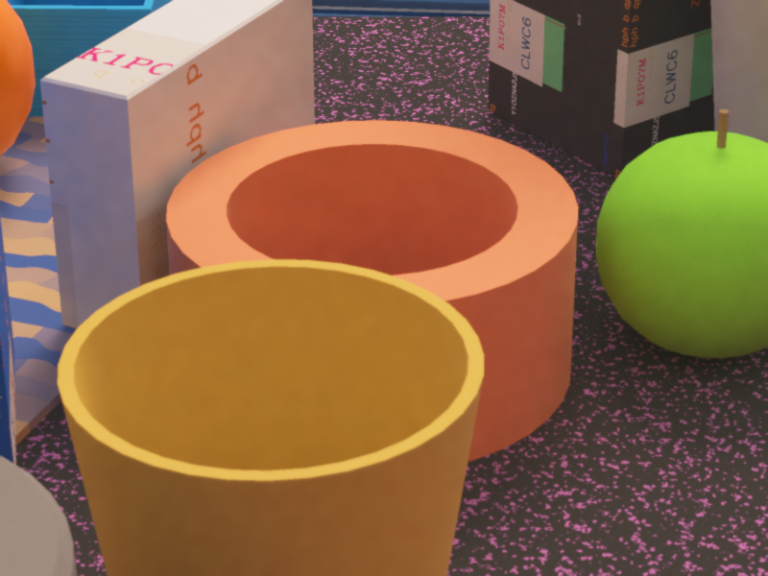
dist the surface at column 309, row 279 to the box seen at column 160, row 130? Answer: Roughly 134 mm.
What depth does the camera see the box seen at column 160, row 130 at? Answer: Roughly 555 mm.
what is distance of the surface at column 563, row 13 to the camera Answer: Roughly 668 mm.
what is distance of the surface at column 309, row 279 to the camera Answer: Roughly 435 mm.
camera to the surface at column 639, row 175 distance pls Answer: Roughly 556 mm.
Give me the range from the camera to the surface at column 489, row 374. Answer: Roughly 521 mm.
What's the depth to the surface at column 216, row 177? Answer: Roughly 564 mm.
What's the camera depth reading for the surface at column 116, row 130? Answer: Roughly 544 mm.
